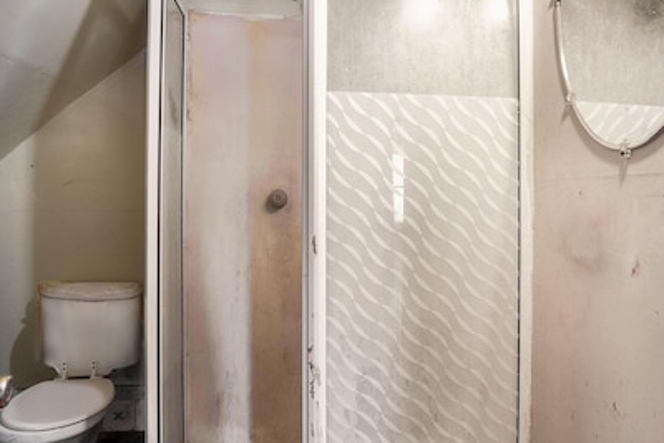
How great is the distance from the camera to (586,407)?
2.63 ft

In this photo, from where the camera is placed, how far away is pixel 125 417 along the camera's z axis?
7.33ft

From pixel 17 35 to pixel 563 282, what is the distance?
6.10 ft

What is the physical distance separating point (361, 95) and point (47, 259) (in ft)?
6.40

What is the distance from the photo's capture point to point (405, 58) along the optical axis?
0.96m

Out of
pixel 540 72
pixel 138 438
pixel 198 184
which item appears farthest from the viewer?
pixel 138 438

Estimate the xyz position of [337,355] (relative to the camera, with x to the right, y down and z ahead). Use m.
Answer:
(0.02, 0.30, 0.99)

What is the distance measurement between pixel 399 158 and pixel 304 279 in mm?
353

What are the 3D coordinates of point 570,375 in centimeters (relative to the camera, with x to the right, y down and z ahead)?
(49, 31, 85)

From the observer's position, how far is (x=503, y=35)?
3.14ft

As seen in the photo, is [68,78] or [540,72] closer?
[540,72]

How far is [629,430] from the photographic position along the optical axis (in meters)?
0.70

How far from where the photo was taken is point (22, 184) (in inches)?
85.6

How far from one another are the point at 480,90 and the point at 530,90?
116mm

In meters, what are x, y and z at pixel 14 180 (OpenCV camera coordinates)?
(-1.50, -0.21, 2.17)

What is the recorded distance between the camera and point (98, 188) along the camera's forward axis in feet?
7.18

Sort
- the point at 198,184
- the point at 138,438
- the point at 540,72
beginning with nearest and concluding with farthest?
the point at 540,72, the point at 198,184, the point at 138,438

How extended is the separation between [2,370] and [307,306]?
6.57ft

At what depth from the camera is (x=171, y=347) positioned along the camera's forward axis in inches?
63.6

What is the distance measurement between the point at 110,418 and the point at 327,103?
6.70 feet

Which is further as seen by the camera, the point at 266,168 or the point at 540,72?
the point at 266,168

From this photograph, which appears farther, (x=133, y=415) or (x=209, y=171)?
(x=133, y=415)

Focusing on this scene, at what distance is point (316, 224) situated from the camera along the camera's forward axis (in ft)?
3.13
